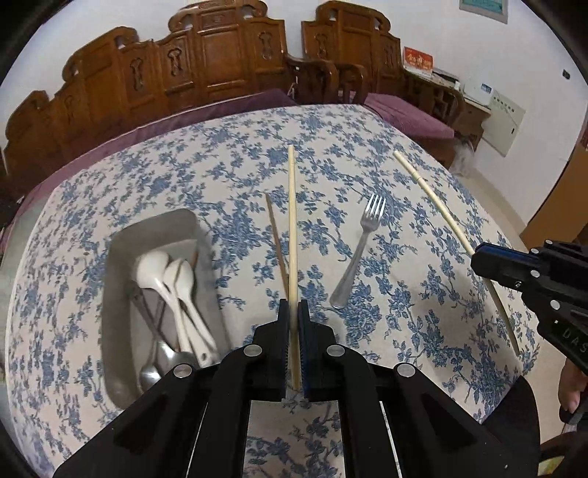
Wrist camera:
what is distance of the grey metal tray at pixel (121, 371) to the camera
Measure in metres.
0.152 metres
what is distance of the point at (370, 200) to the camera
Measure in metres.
0.329 metres
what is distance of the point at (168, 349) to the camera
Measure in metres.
0.192 metres
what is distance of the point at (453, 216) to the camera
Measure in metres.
0.322 metres
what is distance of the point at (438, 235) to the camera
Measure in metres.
0.295 metres
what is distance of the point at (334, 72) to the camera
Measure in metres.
0.580 metres
